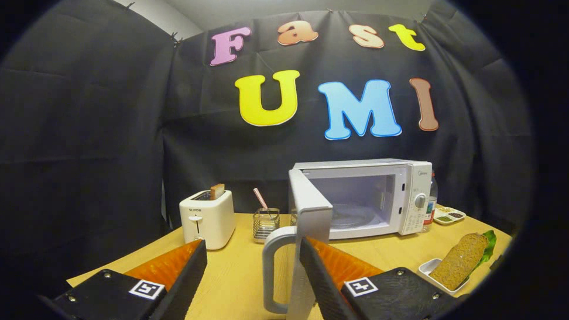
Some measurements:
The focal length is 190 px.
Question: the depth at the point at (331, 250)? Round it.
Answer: approximately 12 cm

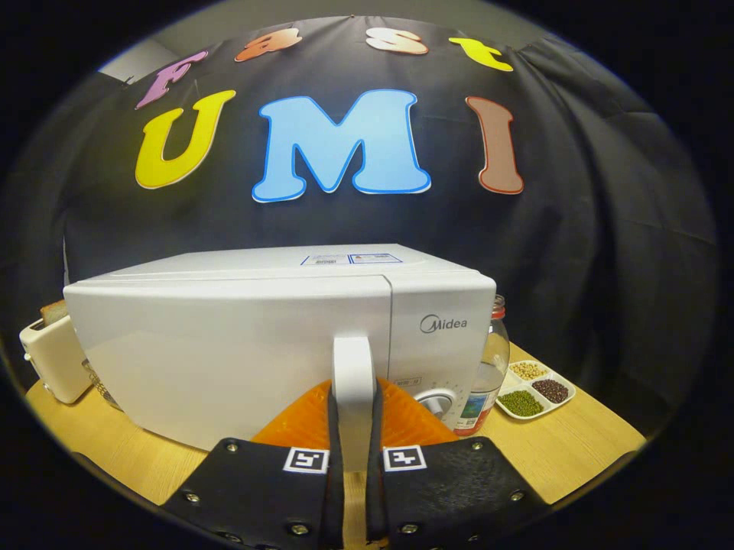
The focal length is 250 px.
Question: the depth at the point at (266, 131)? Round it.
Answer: approximately 42 cm

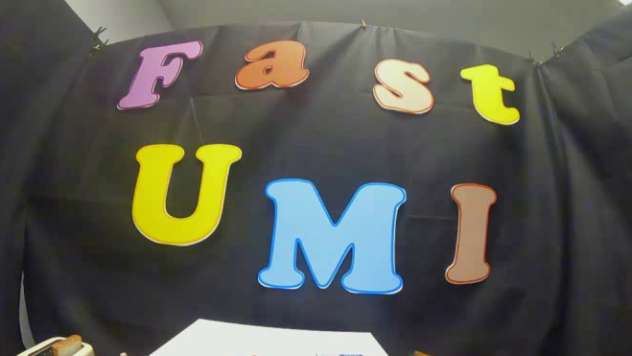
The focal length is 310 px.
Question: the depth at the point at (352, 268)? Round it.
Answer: approximately 70 cm

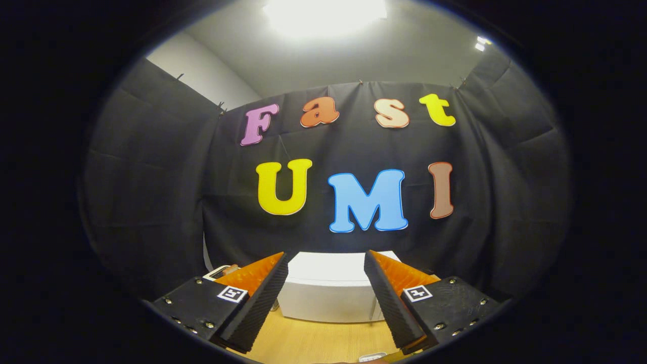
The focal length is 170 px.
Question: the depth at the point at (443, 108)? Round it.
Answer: approximately 69 cm

